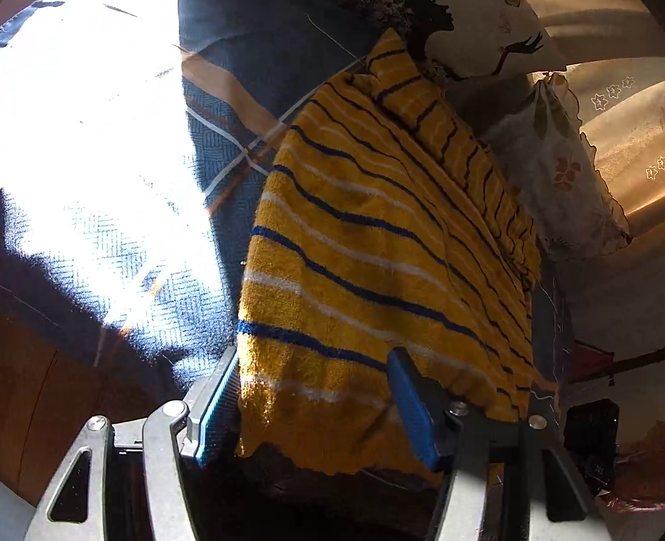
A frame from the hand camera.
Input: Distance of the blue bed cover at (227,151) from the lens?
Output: 0.14 meters
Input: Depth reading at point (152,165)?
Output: 0.11 meters
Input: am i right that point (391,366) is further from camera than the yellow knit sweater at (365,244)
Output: No
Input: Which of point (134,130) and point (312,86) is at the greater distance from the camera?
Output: Point (312,86)
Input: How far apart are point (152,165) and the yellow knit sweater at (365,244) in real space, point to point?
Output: 0.12 meters
